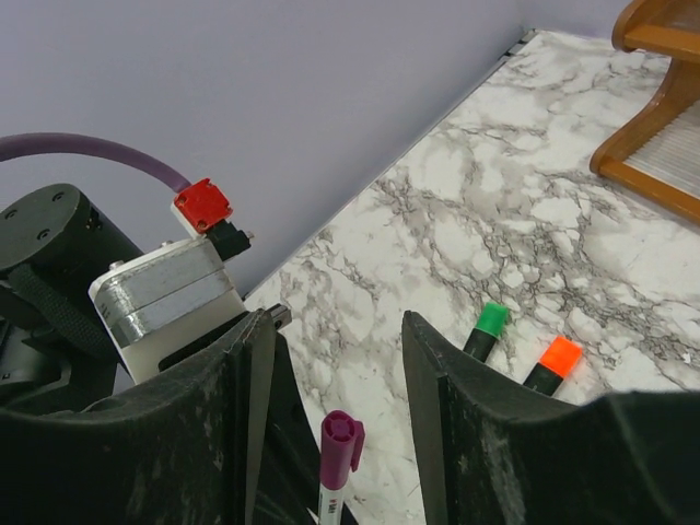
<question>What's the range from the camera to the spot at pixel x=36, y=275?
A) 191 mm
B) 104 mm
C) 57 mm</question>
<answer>A</answer>
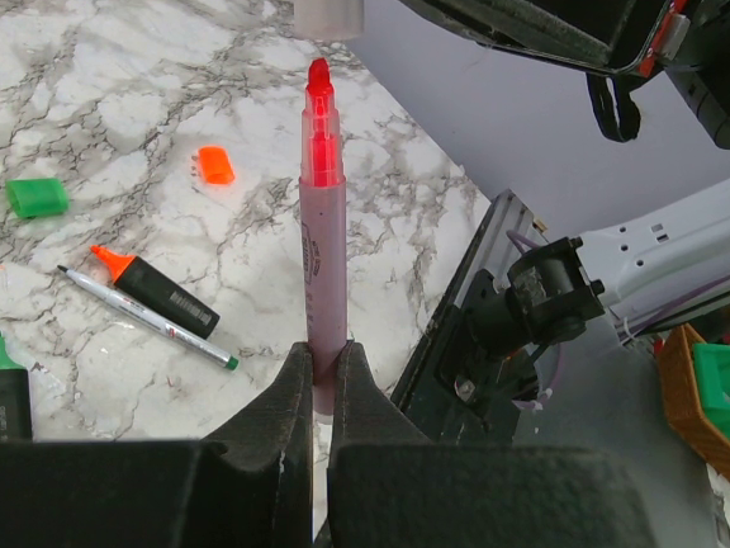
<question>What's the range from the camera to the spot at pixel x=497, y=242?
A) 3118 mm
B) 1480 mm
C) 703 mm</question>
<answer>C</answer>
